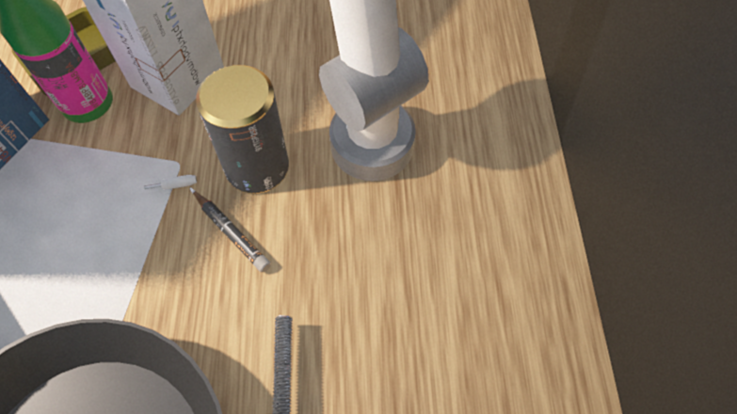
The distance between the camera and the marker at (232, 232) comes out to 54.3cm.
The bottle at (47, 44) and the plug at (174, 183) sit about 16.8cm from each other.
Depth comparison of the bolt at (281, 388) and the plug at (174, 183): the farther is the plug.
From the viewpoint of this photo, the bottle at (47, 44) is 51.6cm away.
